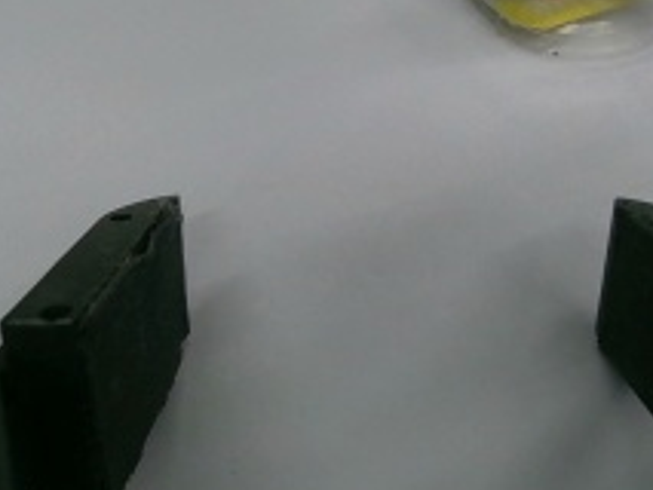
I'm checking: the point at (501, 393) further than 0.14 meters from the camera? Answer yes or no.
no
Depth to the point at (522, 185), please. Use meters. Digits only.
0.122
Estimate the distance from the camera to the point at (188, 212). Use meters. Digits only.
0.120
